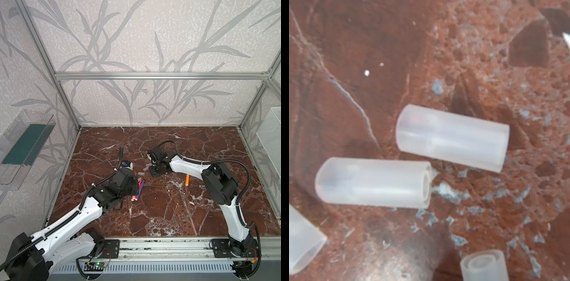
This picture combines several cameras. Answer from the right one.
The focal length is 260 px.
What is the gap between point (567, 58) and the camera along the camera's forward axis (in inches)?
3.46

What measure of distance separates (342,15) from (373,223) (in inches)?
2.93

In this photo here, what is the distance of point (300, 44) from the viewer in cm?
11.1

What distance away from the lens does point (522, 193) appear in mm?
91

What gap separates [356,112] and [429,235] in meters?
0.05

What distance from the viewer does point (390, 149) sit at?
0.10m

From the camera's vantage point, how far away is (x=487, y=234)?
0.307ft

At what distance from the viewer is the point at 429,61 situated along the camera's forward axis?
0.326 ft

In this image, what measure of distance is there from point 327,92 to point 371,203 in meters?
0.04

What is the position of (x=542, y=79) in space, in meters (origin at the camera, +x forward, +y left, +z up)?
(0.090, -0.041, 0.021)

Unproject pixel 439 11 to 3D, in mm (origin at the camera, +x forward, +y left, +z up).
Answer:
(99, -5, 44)

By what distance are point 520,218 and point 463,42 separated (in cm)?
6.4

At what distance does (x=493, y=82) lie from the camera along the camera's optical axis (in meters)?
0.09

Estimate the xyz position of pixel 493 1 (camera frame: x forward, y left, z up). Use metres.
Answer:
(0.094, -0.024, 0.047)

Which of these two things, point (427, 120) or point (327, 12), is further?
point (327, 12)

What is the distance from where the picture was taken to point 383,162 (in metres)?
0.10

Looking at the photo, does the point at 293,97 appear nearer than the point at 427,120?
No

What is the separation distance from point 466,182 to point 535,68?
1.83 inches

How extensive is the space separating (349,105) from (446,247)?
0.204 feet

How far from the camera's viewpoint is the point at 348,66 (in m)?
0.11

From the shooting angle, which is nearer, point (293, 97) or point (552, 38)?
point (552, 38)
